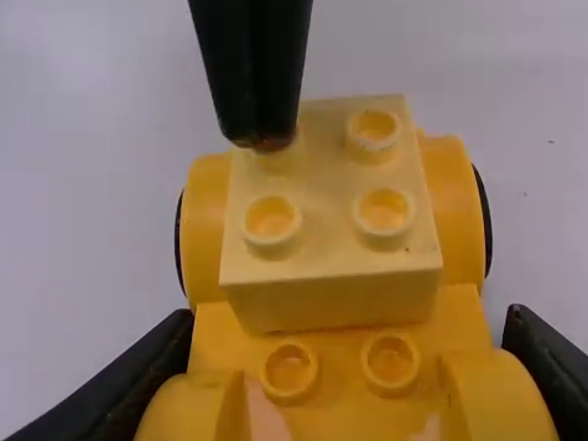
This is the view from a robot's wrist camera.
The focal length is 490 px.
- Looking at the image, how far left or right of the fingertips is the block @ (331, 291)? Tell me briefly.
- For the block: 0.3 centimeters to the left.
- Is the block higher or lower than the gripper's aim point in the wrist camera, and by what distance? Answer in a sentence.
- That's 2.2 centimeters up, gripper frame.
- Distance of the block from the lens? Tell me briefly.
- Roughly 7.5 centimeters from the viewpoint.
